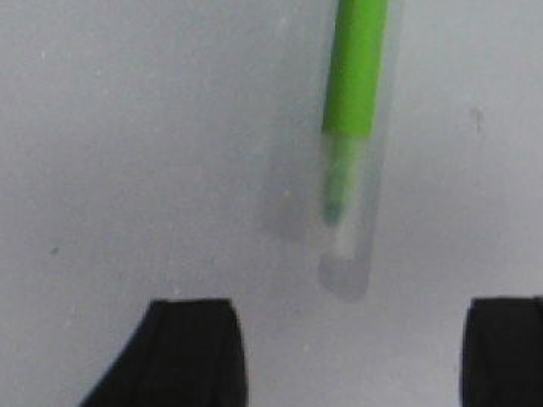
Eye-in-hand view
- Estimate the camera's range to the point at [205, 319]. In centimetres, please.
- 10.9 cm, roughly.
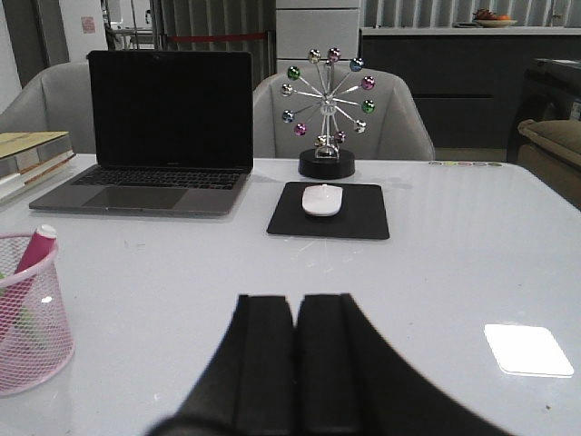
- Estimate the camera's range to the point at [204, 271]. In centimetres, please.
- 51.6 cm, roughly.
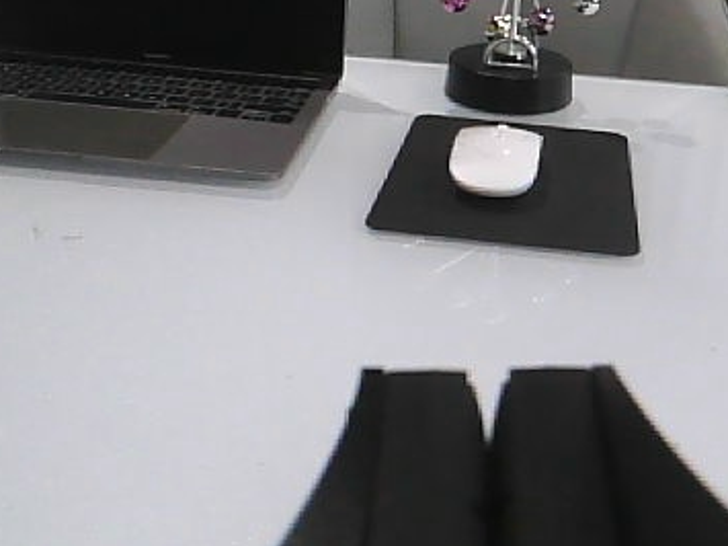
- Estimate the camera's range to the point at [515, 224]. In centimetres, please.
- 61.3 cm, roughly.
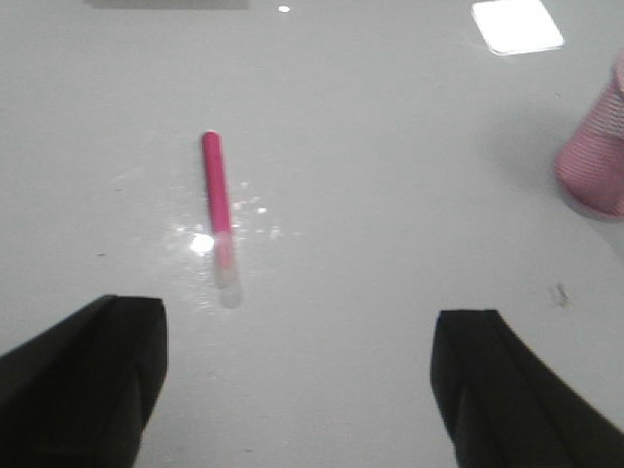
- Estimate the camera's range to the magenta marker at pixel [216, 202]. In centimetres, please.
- 38.4 cm, roughly.
